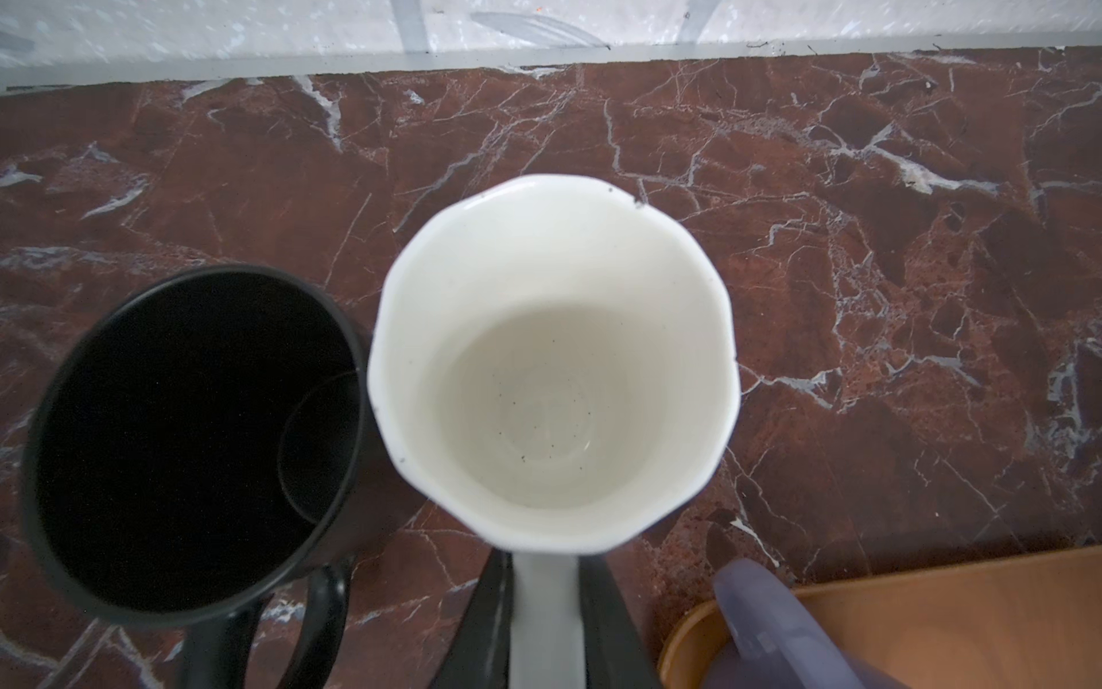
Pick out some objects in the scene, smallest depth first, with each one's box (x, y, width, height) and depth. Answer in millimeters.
purple plastic object: [702, 559, 204, 130]; 120 mm
black mug: [21, 266, 403, 423]; 142 mm

